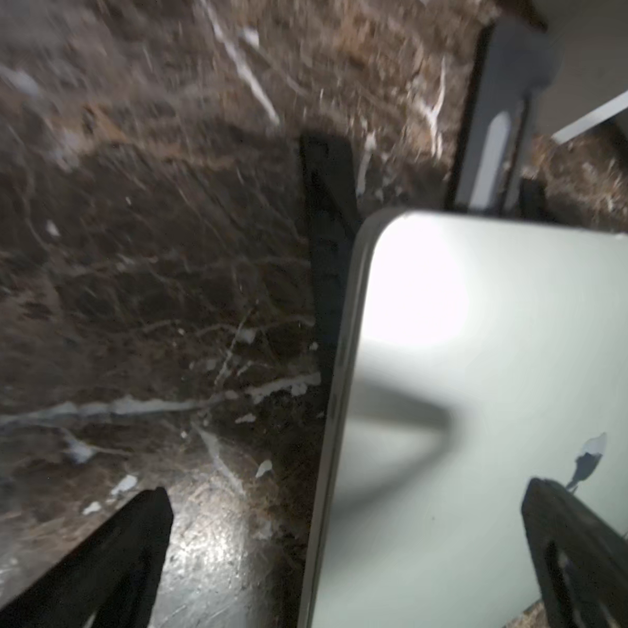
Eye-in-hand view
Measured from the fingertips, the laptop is 7.5 cm away.
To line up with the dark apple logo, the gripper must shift right.
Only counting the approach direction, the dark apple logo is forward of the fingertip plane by 6.3 cm.
